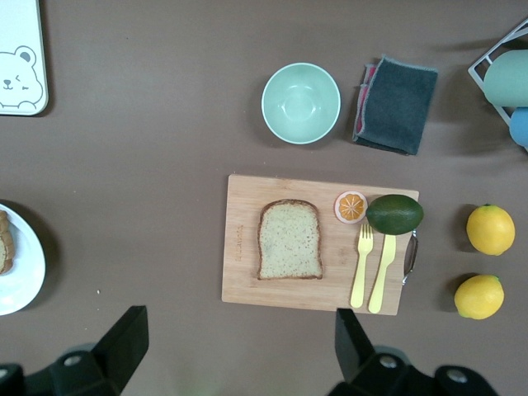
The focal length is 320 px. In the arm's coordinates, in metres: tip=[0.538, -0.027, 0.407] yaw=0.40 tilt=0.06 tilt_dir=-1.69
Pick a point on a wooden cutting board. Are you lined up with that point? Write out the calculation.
Wooden cutting board: pixel (250, 193)
Going straight down, the gripper lands at: (264, 195)
Error right in the image: about -0.024 m
Error up in the image: about 0.004 m
Image right, in the arm's axes = (cos(yaw), sin(yaw)) = (cos(0.40), sin(0.40)) = (0.921, 0.389)
Image up, in the arm's axes = (-sin(yaw), cos(yaw)) = (-0.389, 0.921)
Move = error right * image right + error up * image up = -0.024 * (0.921, 0.389) + 0.004 * (-0.389, 0.921) = (-0.024, -0.006) m
Target = tip + move = (0.538, -0.027) + (-0.024, -0.006) = (0.514, -0.033) m
Distance to move = sqrt((-0.024)^2 + (-0.006)^2) = 0.025 m
Lined up (within 0.02 m)? 0.025 >= 0.02, so no
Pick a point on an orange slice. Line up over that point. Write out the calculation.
Orange slice: pixel (351, 204)
Going straight down, the gripper lands at: (264, 195)
Error right in the image: about 0.149 m
Error up in the image: about -0.016 m
Image right, in the arm's axes = (cos(yaw), sin(yaw)) = (cos(0.40), sin(0.40)) = (0.921, 0.389)
Image up, in the arm's axes = (-sin(yaw), cos(yaw)) = (-0.389, 0.921)
Move = error right * image right + error up * image up = 0.149 * (0.921, 0.389) + (-0.016) * (-0.389, 0.921) = (0.143, 0.043) m
Target = tip + move = (0.538, -0.027) + (0.143, 0.043) = (0.681, 0.016) m
Distance to move = sqrt(0.143^2 + 0.043^2) = 0.149 m
Lined up already (within 0.02 m)? 0.149 >= 0.02, so no
